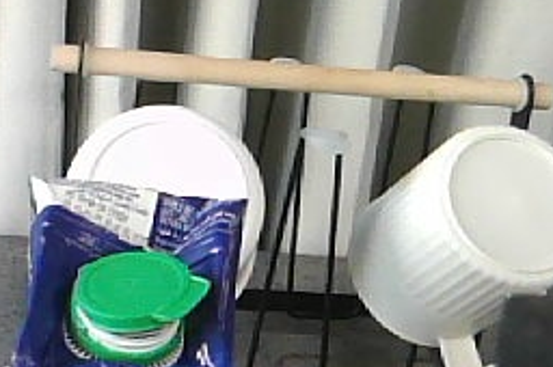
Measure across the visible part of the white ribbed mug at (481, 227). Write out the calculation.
Physical span: about 11.6 cm
Edges: (395, 332), (550, 146)
Span in pixels = sqrt((550 - 395)^2 + (332 - 146)^2) = 242 px
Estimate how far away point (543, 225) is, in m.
0.460
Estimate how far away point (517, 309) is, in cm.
10.2
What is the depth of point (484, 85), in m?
0.522
